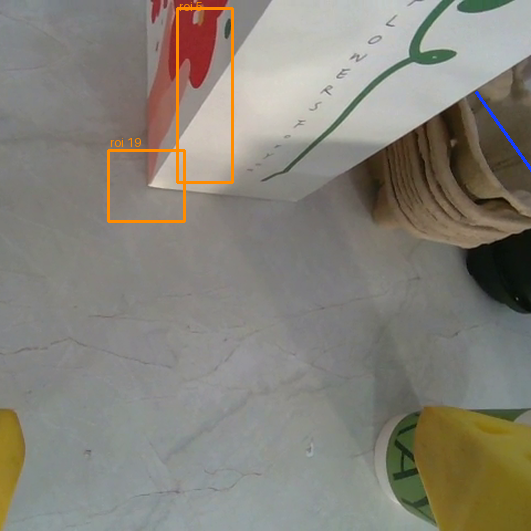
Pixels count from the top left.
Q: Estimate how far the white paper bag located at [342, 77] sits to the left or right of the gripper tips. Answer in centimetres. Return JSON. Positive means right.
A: {"right_cm": 5.2}
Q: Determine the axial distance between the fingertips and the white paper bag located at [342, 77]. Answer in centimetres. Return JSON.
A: {"result_cm": 12.3}
